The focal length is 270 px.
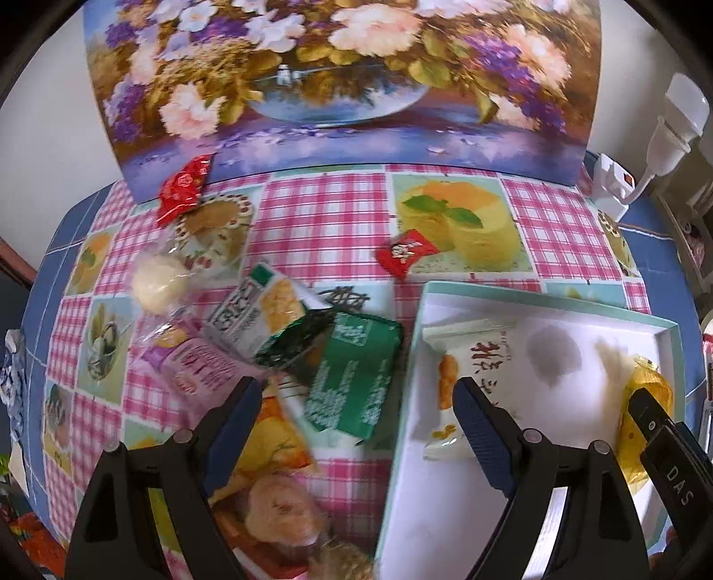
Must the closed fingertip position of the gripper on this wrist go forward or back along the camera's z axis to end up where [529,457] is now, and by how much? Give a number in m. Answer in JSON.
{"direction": "back", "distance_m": 0.072}

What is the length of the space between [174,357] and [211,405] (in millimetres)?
43

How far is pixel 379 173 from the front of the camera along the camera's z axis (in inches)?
9.89

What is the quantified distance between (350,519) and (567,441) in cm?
16.3

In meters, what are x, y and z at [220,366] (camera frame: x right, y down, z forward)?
(-0.081, 0.036, 0.148)

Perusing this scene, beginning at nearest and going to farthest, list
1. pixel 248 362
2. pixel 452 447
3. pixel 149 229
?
pixel 452 447, pixel 248 362, pixel 149 229

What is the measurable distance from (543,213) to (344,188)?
20.4 centimetres

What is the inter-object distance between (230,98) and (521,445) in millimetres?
333

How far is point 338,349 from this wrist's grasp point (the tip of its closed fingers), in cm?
3.2

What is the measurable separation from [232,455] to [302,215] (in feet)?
0.682

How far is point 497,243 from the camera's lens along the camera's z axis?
0.208 metres

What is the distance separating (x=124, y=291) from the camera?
0.228 metres

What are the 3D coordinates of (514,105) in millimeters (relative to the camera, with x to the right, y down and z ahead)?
(155, -196, 179)

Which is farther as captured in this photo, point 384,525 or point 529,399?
point 529,399

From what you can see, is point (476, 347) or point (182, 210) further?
point (182, 210)

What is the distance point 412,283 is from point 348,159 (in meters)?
0.153

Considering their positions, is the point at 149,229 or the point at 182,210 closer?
the point at 182,210

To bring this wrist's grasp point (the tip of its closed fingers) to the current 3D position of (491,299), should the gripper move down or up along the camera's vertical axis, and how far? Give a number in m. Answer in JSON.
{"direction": "up", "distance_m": 0.040}

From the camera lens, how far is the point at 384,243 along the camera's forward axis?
0.215 m

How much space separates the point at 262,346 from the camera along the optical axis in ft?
0.537

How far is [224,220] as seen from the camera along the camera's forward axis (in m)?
0.246

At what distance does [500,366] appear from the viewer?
0.148 meters

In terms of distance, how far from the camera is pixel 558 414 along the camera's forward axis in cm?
14.6

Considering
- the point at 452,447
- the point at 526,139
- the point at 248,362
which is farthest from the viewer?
the point at 526,139

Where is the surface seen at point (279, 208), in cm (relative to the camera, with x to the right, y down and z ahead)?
(-7.2, -9.4, 24.3)

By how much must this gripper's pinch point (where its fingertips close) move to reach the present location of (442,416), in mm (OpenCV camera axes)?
(50, 28, 10)

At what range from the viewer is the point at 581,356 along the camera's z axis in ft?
0.524
